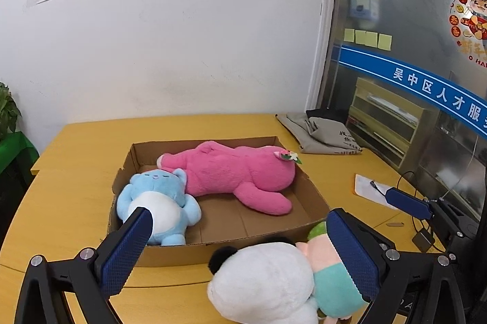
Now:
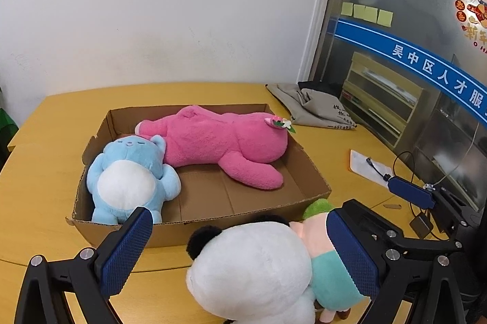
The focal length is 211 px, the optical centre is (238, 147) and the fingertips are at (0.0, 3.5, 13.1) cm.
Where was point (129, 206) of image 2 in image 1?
[158, 231]
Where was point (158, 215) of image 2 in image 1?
[183, 238]
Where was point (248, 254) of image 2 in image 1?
[259, 267]
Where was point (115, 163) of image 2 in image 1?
[144, 194]
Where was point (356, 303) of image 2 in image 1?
[357, 310]
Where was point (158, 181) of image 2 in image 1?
[182, 209]
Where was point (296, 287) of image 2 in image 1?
[300, 295]
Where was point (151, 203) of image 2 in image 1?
[176, 228]
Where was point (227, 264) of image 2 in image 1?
[242, 276]
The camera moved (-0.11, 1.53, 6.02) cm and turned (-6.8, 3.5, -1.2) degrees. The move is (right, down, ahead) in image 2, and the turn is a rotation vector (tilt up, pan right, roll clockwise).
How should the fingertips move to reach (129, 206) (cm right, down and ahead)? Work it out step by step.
Match in image 1: (158, 231)
Lens distortion: too large to triangulate
Estimated depth ≈ 27.4 cm
Right of the camera ≈ -16.2 cm
Down from the camera ≈ 8.9 cm
Offset = (right, down, depth) − fingertips = (-16.2, 8.9, 27.4) − (0.0, 3.5, 13.1) = (-16.2, 5.4, 14.3) cm
Would closing now pinch that exact spot? no
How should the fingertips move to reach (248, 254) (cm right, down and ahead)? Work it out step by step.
Match in image 1: (259, 267)
Lens distortion: too large to triangulate
Estimated depth ≈ 21.0 cm
Right of the camera ≈ 1.1 cm
Down from the camera ≈ 11.8 cm
Offset = (right, down, depth) − fingertips = (1.1, 11.8, 21.0) − (0.0, 3.5, 13.1) = (1.1, 8.3, 7.9) cm
Would closing now pinch that exact spot? no
